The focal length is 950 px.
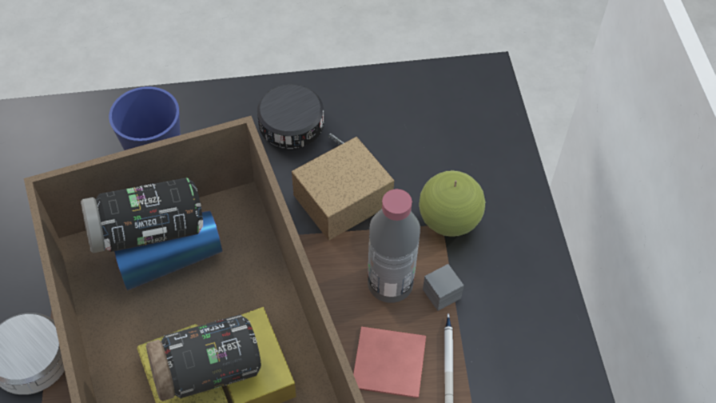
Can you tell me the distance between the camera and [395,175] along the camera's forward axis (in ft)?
3.91

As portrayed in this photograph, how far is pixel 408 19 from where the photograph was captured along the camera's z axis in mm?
2592

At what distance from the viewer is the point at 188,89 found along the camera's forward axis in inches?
49.91

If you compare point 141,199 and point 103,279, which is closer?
point 141,199

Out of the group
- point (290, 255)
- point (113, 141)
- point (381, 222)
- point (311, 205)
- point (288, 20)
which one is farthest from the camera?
point (288, 20)

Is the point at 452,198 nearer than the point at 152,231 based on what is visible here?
No

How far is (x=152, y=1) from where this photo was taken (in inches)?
103.07

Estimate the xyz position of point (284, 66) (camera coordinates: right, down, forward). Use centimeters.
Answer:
(-19.3, -35.5, 249.0)

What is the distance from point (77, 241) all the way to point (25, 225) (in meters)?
0.07

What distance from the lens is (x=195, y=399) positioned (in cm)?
98.5

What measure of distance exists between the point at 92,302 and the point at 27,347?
0.309ft

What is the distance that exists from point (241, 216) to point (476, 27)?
157.8cm

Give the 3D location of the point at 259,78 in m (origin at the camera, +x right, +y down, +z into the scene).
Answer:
(-0.134, -0.166, 1.280)

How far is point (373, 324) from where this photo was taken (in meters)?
1.07

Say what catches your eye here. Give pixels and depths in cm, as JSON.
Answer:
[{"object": "bottle", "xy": [393, 248], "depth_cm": 99.2}, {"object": "box", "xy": [341, 187], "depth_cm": 111.7}, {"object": "can", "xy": [29, 353], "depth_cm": 101.1}, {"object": "jar", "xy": [204, 357], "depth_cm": 93.4}]

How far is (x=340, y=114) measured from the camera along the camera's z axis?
4.091ft

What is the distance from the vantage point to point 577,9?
262.0 cm

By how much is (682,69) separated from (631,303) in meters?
0.38
